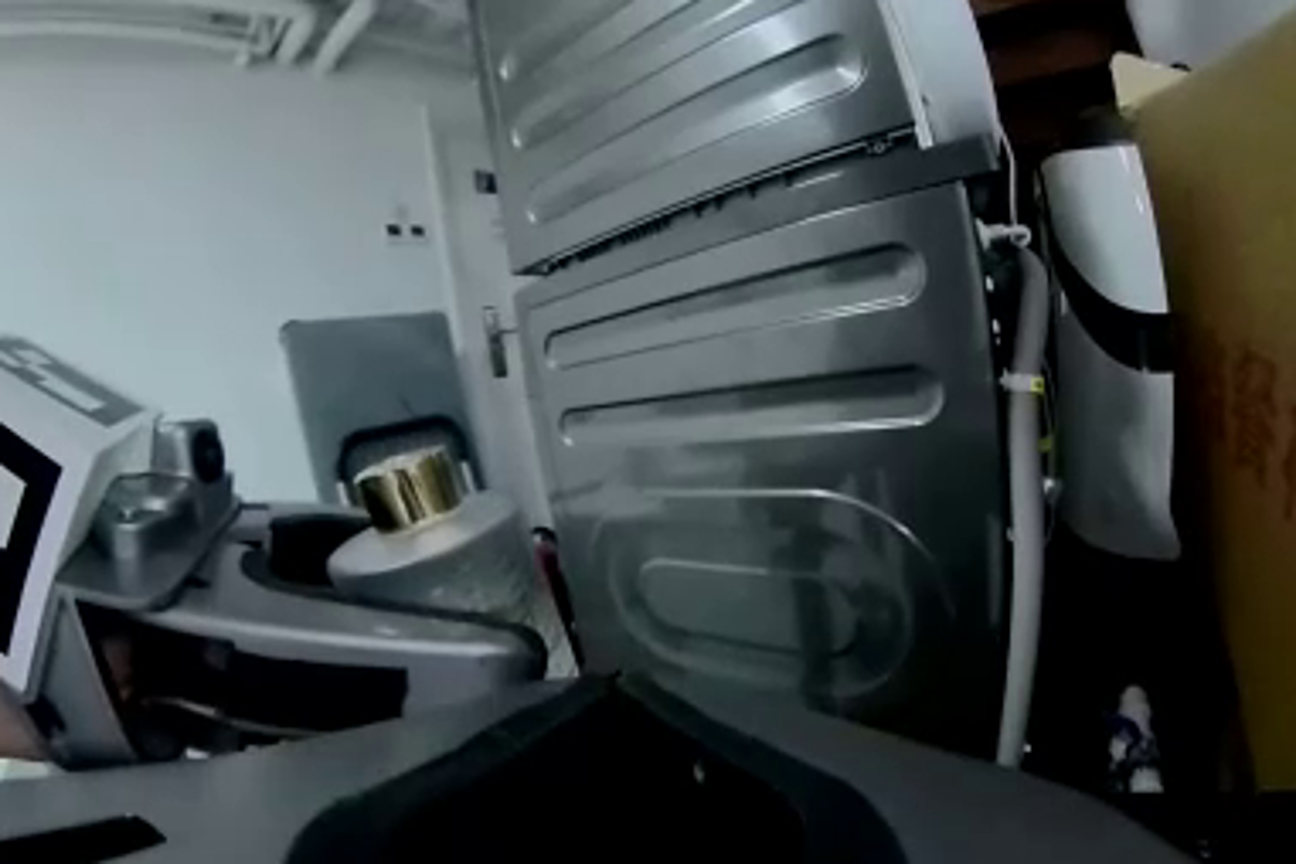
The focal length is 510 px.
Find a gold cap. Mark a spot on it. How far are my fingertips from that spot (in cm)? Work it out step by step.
Where the fingertips would meet: at (571, 662), depth ≈ 10.7 cm
Gold cap: at (409, 488), depth ≈ 14.3 cm
Forward = object depth - fingertip depth = 14.3 - 10.7 = 3.6 cm
Right of the fingertips ≈ -4.9 cm
Down from the fingertips ≈ -3.4 cm
Total distance = sqrt(forward^2 + right^2 + down^2) = sqrt(3.6^2 + (-4.9)^2 + (-3.4)^2) = 7.0 cm
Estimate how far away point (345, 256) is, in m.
1.830
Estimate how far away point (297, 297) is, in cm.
168.3
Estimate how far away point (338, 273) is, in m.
1.807
